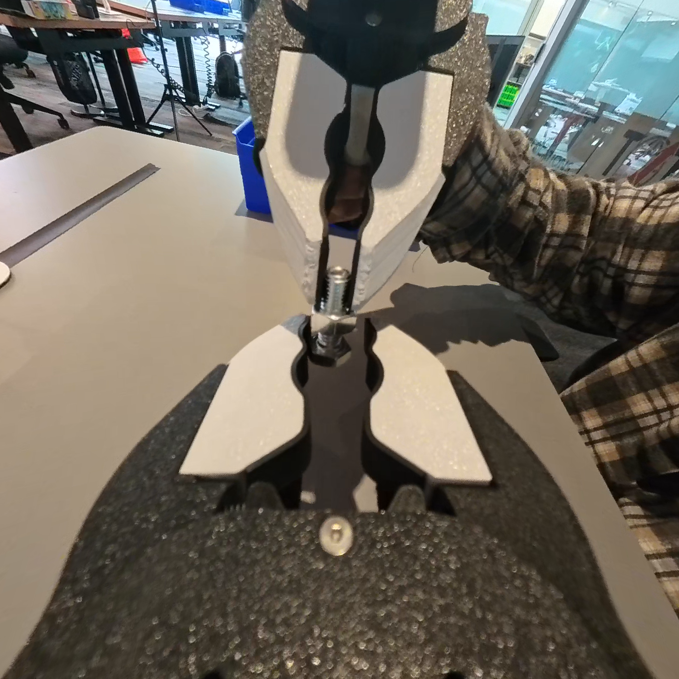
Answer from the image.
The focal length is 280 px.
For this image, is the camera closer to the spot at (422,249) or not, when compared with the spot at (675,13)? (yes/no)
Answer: yes
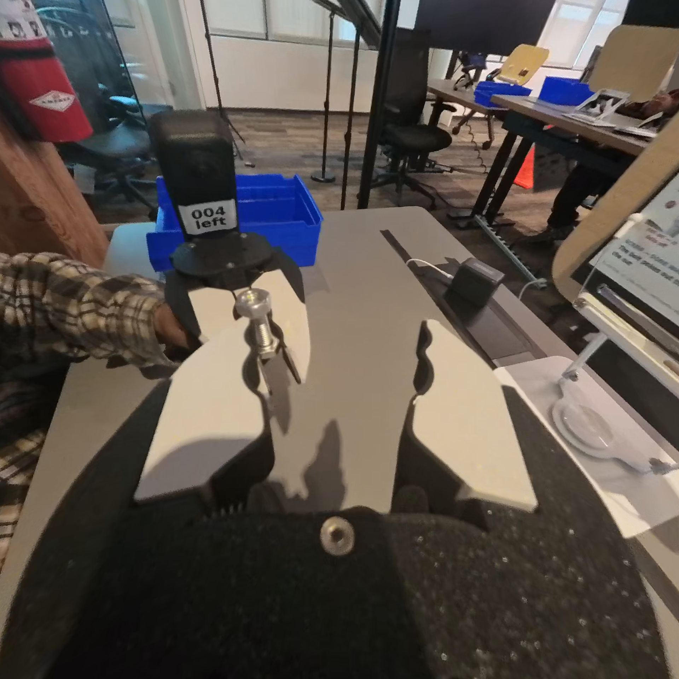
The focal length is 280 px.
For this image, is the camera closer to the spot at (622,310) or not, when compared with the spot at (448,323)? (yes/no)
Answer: yes
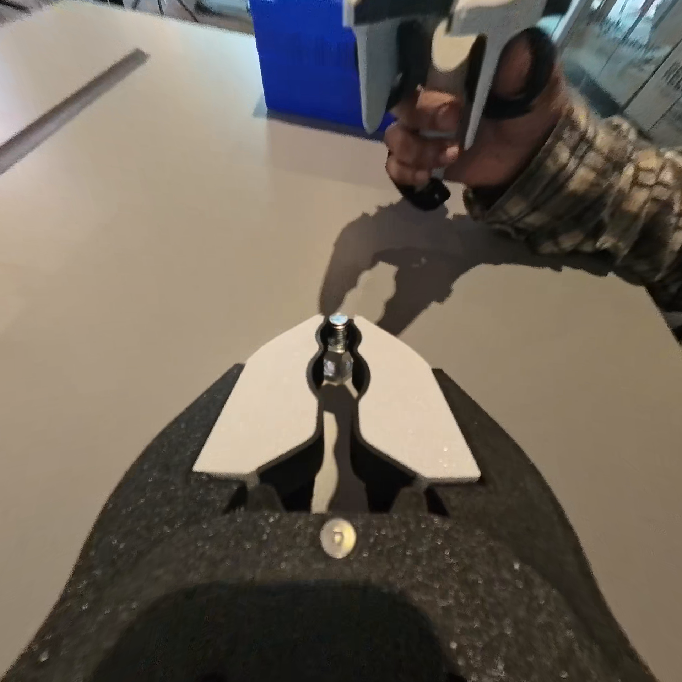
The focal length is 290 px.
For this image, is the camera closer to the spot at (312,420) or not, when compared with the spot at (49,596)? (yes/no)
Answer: yes
